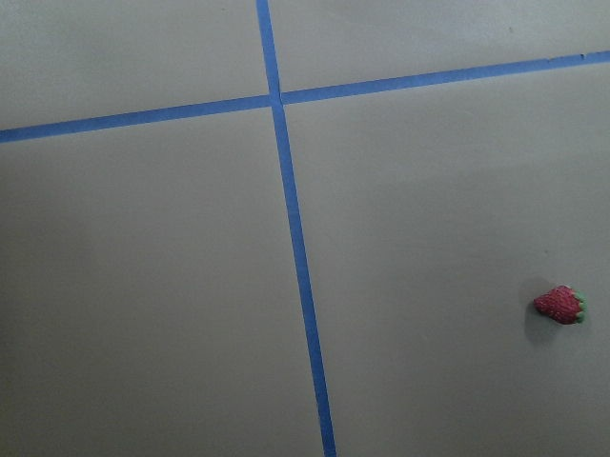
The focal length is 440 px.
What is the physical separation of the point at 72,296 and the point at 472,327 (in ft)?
1.067

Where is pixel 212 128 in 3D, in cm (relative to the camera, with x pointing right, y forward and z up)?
(-7.6, 35.9, 8.3)

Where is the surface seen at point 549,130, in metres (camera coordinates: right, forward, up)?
(0.207, 0.376, 0.085)

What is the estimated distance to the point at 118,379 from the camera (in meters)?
0.353

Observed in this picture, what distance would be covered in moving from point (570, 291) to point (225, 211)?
0.282 meters

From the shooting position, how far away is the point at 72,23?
0.353 meters

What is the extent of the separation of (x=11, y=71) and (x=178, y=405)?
0.974 ft

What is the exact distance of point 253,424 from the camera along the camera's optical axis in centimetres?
35.9

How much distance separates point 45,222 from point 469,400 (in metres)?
0.374

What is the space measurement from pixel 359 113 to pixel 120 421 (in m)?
0.315

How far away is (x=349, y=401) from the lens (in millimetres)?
363

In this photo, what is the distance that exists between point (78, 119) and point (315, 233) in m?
0.210

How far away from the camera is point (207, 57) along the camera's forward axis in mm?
359

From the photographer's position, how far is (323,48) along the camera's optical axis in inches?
14.35

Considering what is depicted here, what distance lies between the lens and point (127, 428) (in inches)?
13.88

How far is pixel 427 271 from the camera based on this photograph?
36.8cm

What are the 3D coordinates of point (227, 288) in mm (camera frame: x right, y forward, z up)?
(-63, 358, -47)

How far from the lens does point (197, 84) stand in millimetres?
358
